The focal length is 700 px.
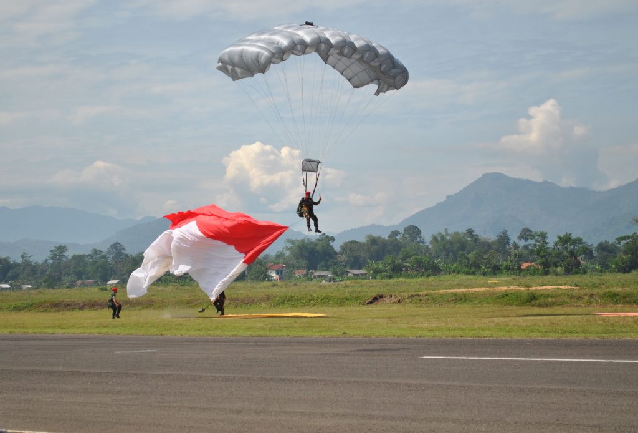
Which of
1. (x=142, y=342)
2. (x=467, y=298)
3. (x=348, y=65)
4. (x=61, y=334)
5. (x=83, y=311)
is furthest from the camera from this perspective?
(x=83, y=311)

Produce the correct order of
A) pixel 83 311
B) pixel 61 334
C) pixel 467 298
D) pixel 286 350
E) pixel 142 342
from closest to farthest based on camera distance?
1. pixel 286 350
2. pixel 142 342
3. pixel 61 334
4. pixel 467 298
5. pixel 83 311

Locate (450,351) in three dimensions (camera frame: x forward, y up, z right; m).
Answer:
(14.37, -2.78, 2.70)

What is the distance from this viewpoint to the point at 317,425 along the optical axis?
8.60m

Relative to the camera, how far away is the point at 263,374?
12344 mm

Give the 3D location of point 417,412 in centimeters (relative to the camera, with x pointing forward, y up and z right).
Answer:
(898, -252, 126)

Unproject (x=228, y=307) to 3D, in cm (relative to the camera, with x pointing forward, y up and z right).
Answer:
(4656, -609, -605)

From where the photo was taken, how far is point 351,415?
897 centimetres

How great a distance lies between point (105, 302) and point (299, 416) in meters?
46.2

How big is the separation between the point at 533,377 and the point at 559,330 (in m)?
9.17

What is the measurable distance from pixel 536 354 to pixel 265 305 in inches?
1367

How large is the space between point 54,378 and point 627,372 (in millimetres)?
9933

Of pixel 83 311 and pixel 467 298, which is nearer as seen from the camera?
pixel 467 298

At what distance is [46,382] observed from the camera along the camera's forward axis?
40.7 ft

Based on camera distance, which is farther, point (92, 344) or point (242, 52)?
point (242, 52)

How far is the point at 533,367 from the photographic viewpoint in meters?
11.8

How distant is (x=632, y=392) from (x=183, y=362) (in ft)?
27.9

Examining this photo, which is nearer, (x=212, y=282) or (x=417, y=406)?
(x=417, y=406)

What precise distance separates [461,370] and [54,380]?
7239mm

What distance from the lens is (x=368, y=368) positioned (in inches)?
493

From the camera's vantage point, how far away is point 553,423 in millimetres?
8203

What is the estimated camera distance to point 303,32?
26.9m

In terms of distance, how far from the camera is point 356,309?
40.0 meters
